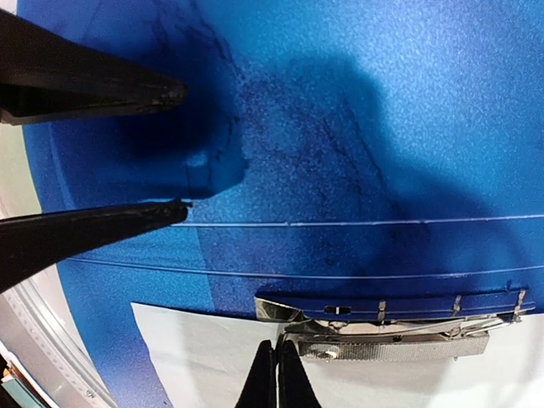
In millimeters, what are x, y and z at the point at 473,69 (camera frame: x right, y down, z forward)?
(56, -37, 61)

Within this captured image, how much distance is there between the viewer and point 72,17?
87 millimetres

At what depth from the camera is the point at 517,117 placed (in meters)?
0.06

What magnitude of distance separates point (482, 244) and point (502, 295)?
23 mm

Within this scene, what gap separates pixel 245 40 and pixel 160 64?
31 mm

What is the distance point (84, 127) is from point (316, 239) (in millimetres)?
101

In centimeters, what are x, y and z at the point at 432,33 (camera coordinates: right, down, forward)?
(4.3, -4.6, 6.1)

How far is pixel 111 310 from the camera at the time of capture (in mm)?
131

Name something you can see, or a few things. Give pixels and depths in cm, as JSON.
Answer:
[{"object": "metal clip", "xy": [399, 344], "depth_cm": 8.5}]

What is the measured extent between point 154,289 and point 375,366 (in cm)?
9.6

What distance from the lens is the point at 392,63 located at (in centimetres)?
6.7

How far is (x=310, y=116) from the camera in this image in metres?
0.08

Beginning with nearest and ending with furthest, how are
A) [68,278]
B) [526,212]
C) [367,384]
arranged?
[526,212] → [367,384] → [68,278]

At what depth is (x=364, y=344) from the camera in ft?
0.29

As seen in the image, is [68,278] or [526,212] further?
[68,278]

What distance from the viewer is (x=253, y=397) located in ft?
0.20

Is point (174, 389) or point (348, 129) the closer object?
point (348, 129)

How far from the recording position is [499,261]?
0.07 metres
